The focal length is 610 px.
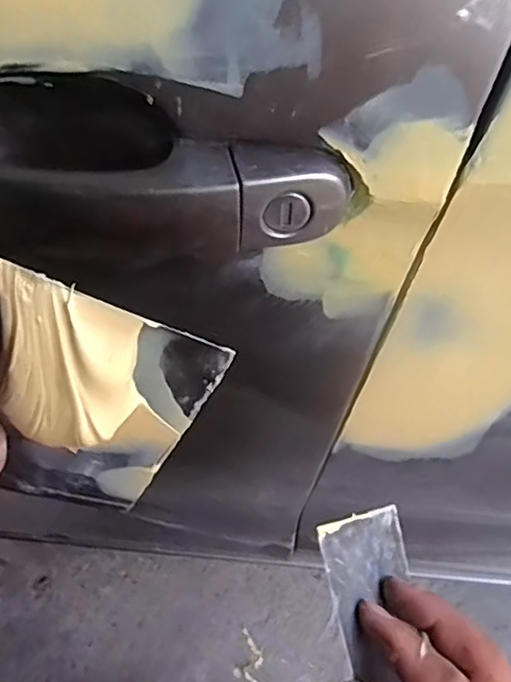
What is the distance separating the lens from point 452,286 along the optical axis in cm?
29.6

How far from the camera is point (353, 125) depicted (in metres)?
0.229

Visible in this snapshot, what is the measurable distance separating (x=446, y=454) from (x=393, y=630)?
20.9cm

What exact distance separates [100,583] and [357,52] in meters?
0.868

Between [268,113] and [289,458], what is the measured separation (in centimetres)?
27.0

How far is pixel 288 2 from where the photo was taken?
21.0 cm

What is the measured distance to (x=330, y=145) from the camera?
0.767ft

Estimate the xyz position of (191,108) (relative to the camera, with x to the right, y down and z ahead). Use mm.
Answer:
(-24, -86, 230)

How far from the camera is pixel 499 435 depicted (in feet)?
1.306

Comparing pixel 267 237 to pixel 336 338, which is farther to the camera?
pixel 336 338

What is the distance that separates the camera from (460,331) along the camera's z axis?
31.8 centimetres

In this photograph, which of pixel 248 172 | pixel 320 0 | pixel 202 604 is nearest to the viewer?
pixel 320 0

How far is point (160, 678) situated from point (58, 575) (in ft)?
0.714

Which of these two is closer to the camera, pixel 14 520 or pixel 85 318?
pixel 85 318

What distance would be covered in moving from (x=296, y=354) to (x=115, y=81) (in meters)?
0.163

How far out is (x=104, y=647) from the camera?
0.851m

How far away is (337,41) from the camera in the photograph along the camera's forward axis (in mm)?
215

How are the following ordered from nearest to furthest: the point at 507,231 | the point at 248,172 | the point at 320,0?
the point at 320,0
the point at 248,172
the point at 507,231

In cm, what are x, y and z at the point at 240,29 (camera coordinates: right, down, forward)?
(-0.5, -10.5, 21.4)

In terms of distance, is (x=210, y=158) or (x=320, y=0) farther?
(x=210, y=158)

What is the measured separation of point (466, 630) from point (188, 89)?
23.7 cm

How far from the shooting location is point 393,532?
0.288 meters

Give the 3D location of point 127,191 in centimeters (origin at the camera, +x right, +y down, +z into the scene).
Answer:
(-4.7, -5.4, 22.4)
